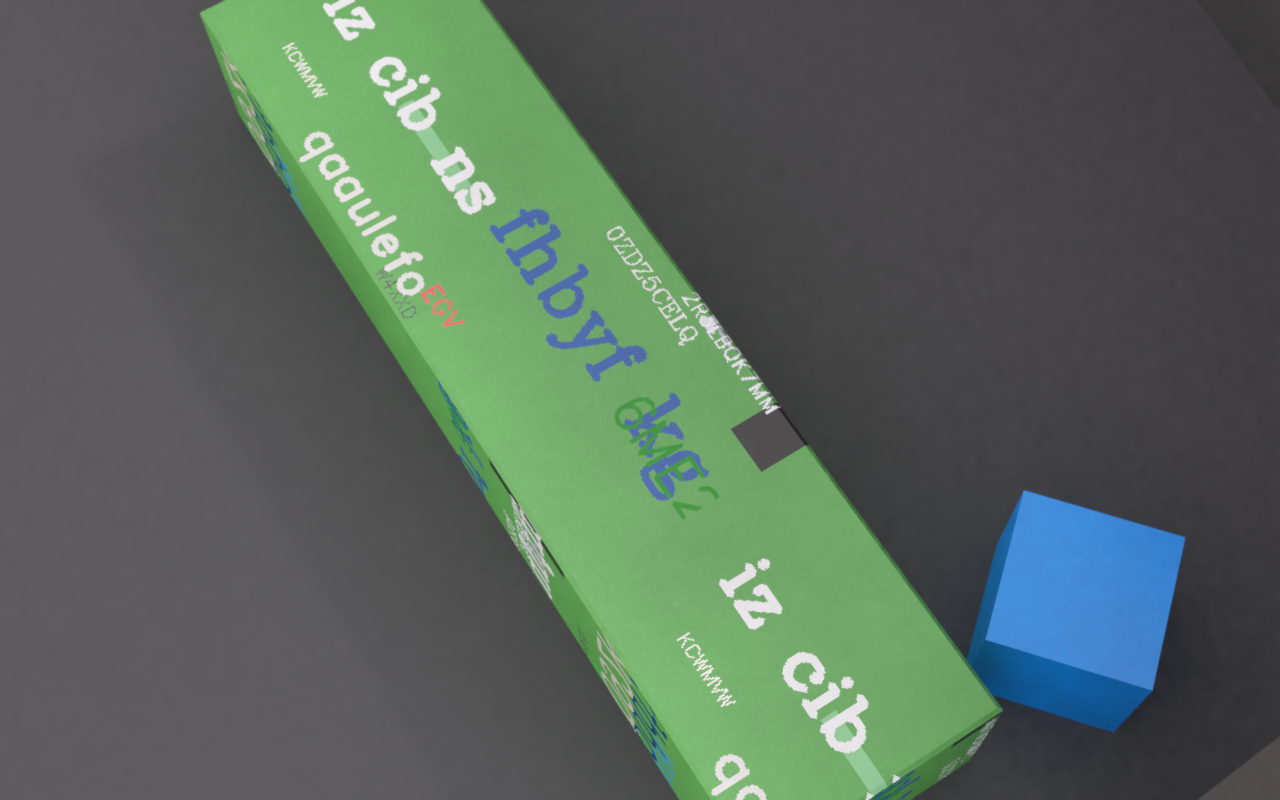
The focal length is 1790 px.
depth order point <814, 764> vs point <673, 230> - farther = point <673, 230>
the cube at pixel <1075, 611> range from camera = 12.2 inches
point <873, 713> to point <1032, 67> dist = 6.5 inches
measured distance point <692, 785> to point <814, 764> = 0.9 inches
camera range to point <1032, 67> = 15.4 inches
camera range to point <579, 533> = 12.1 inches
more remote of point <970, 284> and point <692, 785> = point <970, 284>
